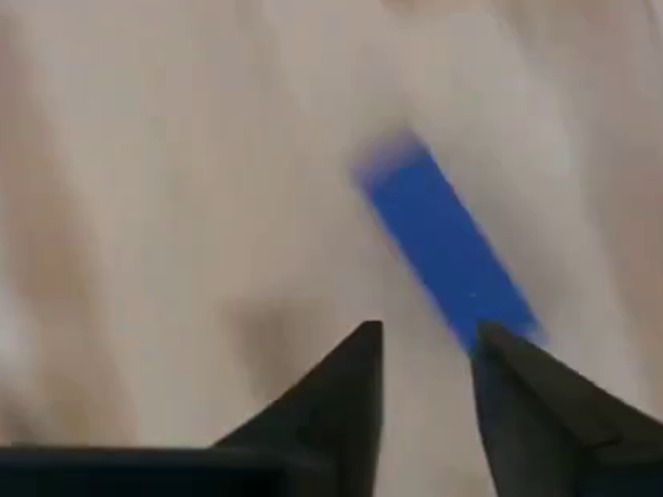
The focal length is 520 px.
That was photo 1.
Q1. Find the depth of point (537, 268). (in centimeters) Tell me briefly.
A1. Estimated at 17.0 cm.

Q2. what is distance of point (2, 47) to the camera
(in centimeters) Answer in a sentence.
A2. The depth is 22.6 cm.

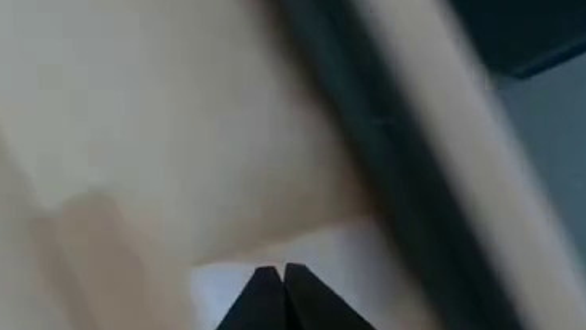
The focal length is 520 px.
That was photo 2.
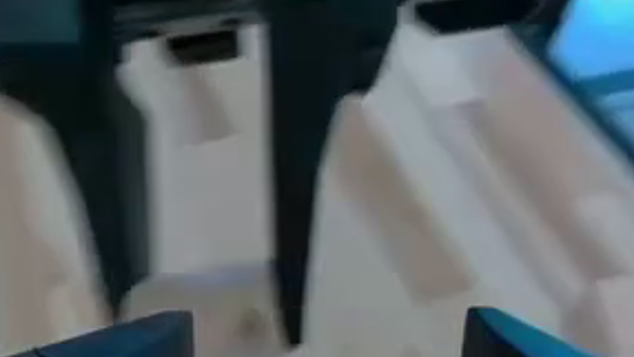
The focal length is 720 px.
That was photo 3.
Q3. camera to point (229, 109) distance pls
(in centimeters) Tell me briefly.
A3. Looks like 48.0 cm.

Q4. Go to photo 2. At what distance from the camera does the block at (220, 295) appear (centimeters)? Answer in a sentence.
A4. The camera is 15.7 cm from the block at (220, 295).

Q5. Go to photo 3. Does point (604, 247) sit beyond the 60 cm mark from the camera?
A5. no

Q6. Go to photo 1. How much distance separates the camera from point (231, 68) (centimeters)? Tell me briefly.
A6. Estimated at 19.8 cm.

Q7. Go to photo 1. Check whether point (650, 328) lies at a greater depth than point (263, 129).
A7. no

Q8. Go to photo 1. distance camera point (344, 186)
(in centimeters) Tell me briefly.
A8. 18.8 cm or so.

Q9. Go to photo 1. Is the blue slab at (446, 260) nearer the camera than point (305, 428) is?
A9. no

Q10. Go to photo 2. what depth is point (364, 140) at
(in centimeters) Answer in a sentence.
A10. The camera is 15.9 cm from point (364, 140).

